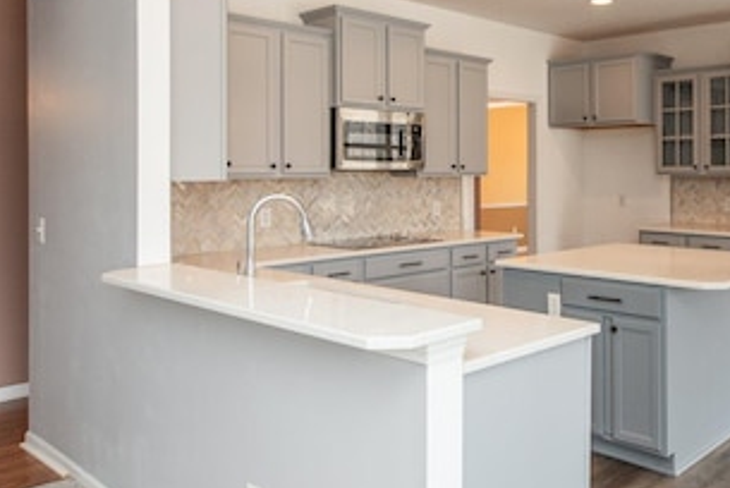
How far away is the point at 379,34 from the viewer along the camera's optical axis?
4.72m

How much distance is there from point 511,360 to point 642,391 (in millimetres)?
1540

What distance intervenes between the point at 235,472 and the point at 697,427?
6.86 feet

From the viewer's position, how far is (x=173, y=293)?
239cm

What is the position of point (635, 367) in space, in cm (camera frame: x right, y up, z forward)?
(122, -56, 321)

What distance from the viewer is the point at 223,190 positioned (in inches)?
181

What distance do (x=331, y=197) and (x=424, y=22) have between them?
1480mm

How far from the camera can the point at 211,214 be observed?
456cm

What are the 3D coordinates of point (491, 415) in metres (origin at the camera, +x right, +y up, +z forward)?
(0.34, -0.44, 1.94)

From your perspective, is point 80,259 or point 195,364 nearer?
point 195,364

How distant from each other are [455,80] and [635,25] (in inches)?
71.7

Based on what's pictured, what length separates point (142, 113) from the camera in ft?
9.36

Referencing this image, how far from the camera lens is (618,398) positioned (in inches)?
130

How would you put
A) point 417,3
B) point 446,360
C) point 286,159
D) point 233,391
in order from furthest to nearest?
1. point 417,3
2. point 286,159
3. point 233,391
4. point 446,360

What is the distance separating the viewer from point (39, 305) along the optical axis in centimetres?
377

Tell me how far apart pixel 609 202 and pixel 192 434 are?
4.88m

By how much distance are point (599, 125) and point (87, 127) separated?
14.1ft

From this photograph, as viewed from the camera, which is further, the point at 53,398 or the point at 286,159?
the point at 286,159

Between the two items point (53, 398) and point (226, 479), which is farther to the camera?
point (53, 398)

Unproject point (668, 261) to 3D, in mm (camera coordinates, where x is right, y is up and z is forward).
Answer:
(1505, -96, 3463)

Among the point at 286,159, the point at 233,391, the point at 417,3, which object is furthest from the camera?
the point at 417,3

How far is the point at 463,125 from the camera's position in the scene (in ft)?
17.5

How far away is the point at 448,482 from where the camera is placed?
5.87 ft
